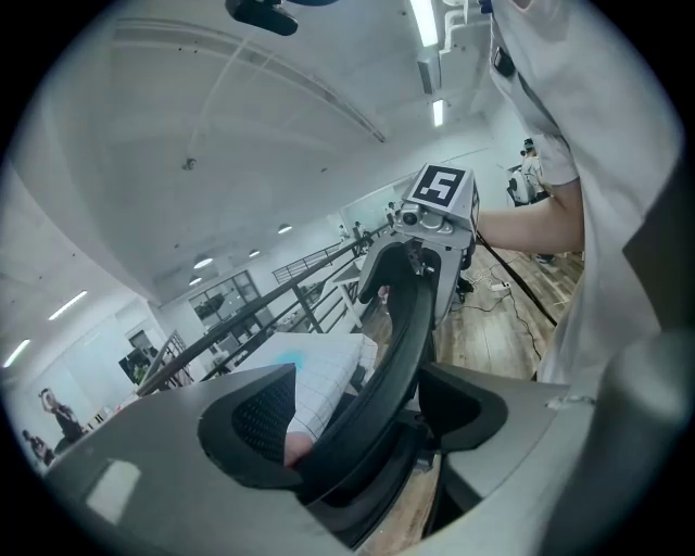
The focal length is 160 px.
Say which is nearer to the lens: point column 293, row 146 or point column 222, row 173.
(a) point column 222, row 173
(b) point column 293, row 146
a
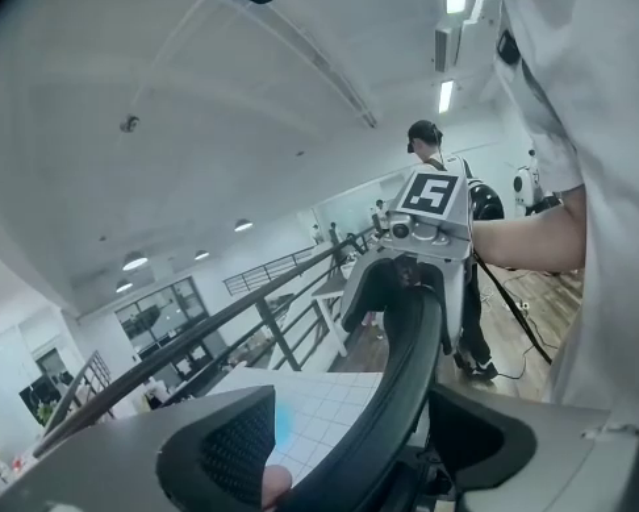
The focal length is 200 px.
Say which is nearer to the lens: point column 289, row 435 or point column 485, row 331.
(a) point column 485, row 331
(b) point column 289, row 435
b
